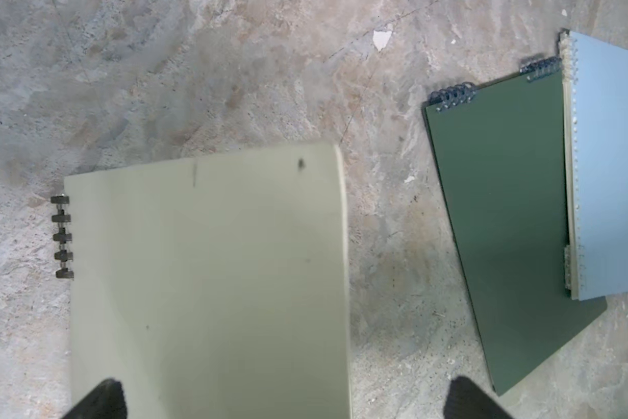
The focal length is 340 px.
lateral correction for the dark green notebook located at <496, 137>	Right
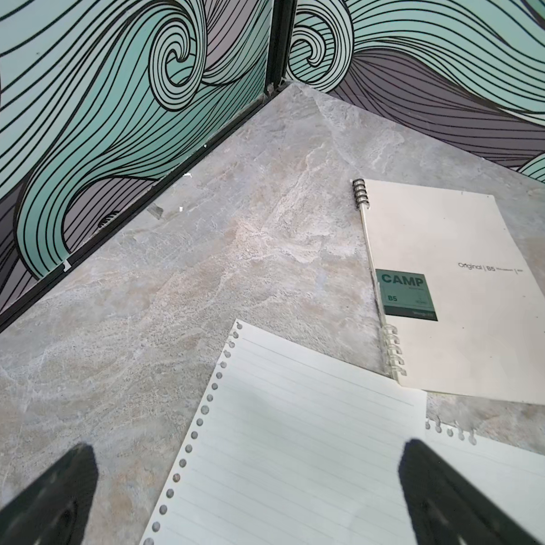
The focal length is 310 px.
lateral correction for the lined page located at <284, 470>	Right
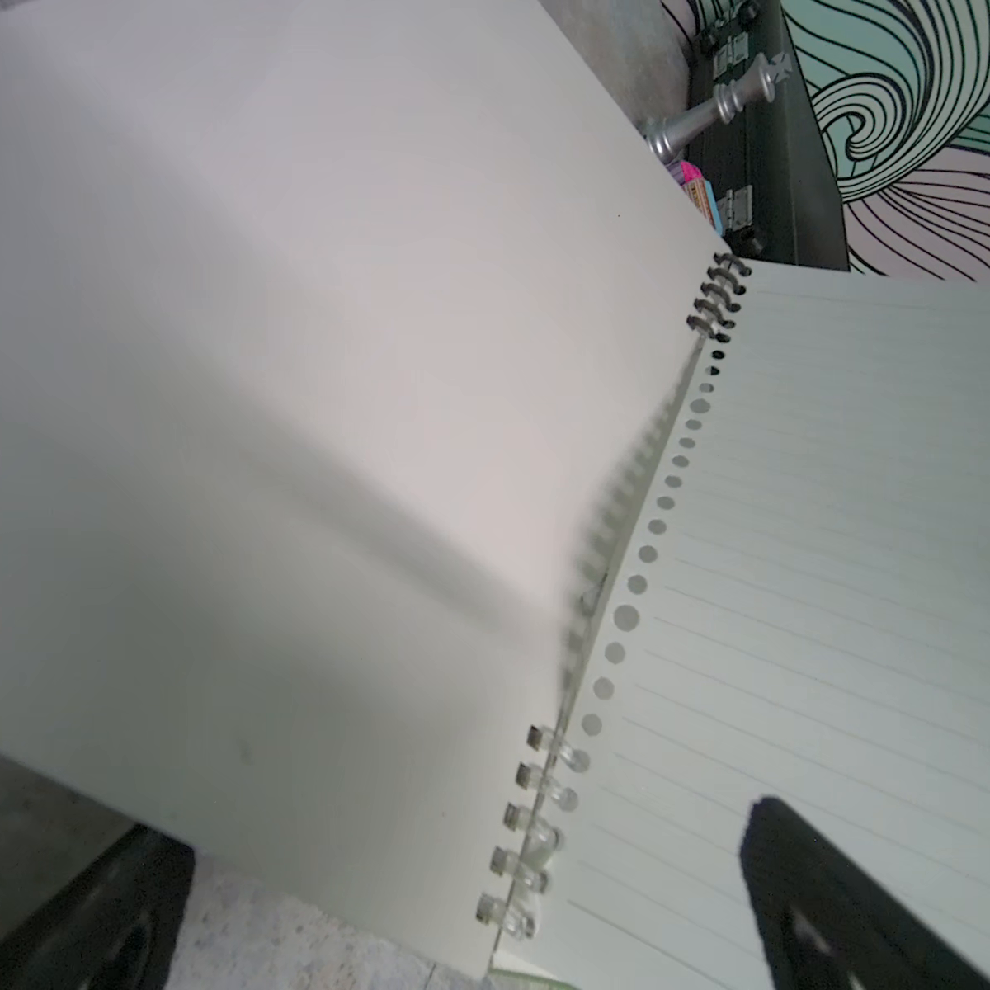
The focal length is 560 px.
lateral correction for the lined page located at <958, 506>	Right
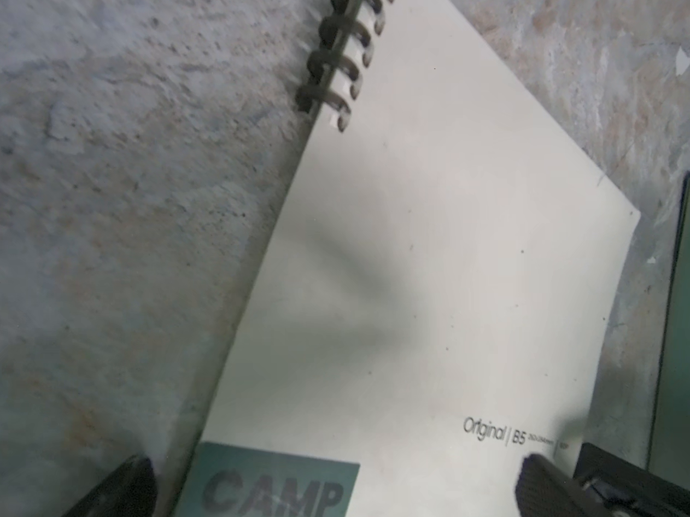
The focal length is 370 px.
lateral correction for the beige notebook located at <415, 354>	Right
